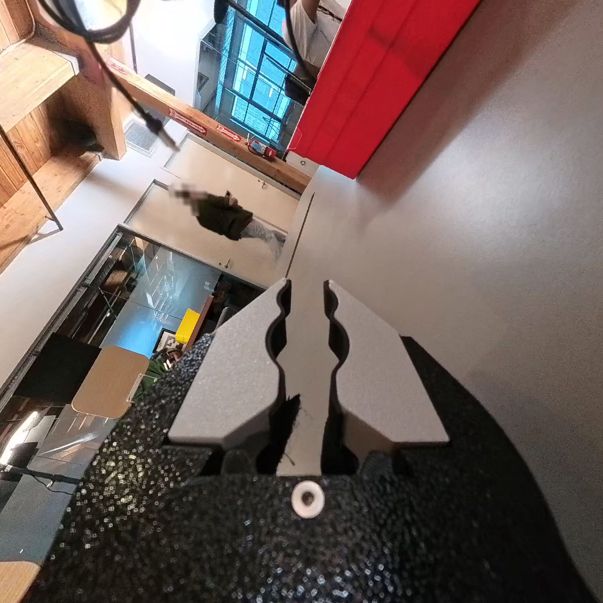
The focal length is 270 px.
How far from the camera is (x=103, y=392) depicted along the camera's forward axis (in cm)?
139.4

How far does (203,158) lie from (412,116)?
5.403 m

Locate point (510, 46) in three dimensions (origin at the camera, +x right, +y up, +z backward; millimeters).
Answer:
(141, 172, -188)

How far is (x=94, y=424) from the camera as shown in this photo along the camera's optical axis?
3.085 m

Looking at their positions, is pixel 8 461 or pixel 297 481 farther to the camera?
pixel 8 461

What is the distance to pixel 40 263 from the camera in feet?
10.949

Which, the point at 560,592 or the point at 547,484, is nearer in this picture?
the point at 560,592

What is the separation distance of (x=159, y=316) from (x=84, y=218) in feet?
5.291

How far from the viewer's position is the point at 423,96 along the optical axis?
292 mm

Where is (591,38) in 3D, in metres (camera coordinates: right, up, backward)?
(0.137, 0.124, -0.131)

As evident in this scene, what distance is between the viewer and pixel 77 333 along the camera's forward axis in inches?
131.75

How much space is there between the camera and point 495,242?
132 millimetres

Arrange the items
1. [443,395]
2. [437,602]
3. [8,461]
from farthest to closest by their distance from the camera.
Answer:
[8,461]
[443,395]
[437,602]

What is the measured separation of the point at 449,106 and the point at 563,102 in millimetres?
123

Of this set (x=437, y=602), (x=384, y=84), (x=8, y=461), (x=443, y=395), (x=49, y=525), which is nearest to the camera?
(x=437, y=602)

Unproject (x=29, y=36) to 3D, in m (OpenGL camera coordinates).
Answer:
(-2.674, 2.607, -2.826)

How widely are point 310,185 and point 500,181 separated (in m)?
0.714

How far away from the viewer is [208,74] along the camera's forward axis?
4.747 m

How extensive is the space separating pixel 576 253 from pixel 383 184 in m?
0.224

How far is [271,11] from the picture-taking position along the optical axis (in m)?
4.937

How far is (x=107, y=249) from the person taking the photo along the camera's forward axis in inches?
148.16

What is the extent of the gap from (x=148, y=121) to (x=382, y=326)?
2.881m

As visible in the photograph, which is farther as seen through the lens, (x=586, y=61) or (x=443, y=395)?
(x=586, y=61)
